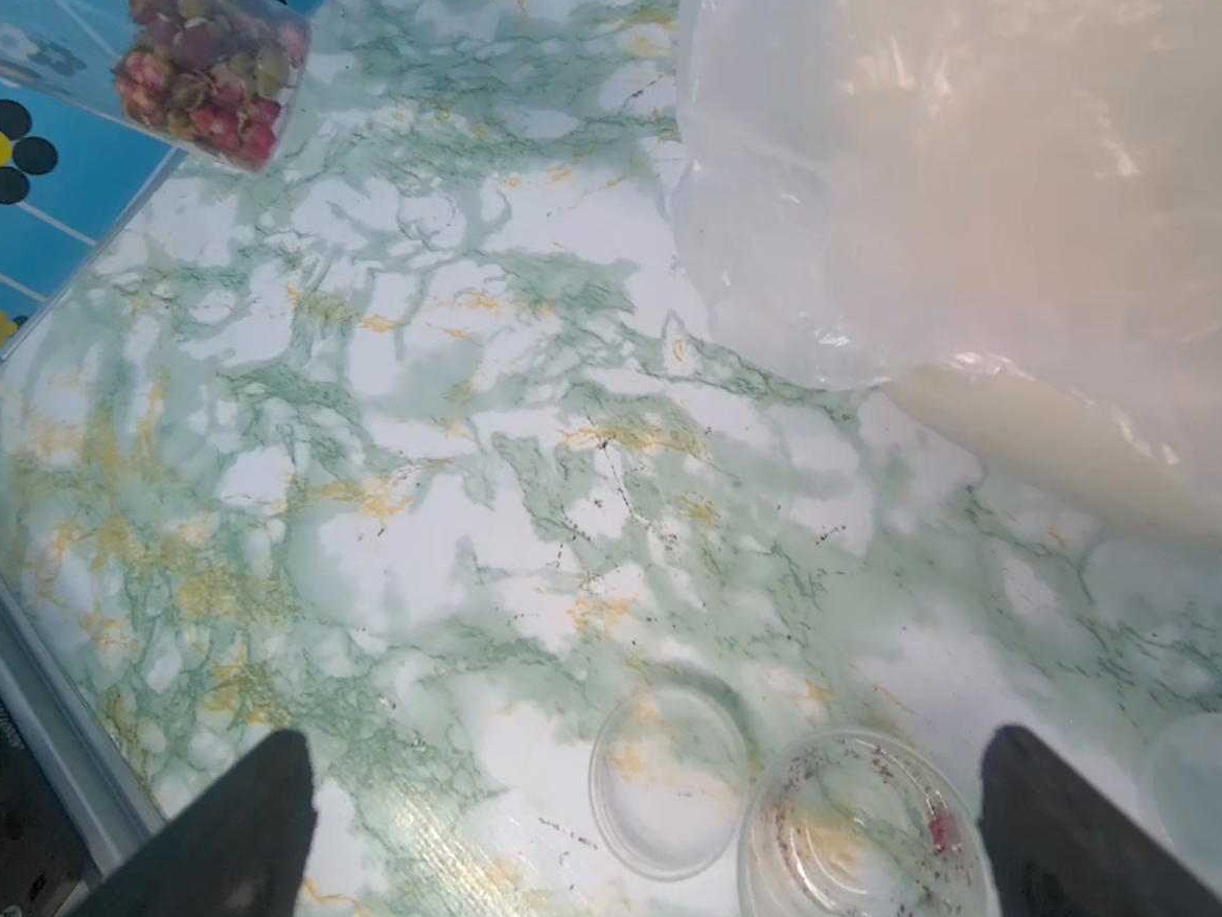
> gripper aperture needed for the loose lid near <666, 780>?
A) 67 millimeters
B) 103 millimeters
A
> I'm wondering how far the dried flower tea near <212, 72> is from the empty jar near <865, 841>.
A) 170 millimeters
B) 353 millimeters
B
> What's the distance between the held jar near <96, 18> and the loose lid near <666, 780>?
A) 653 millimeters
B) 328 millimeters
B
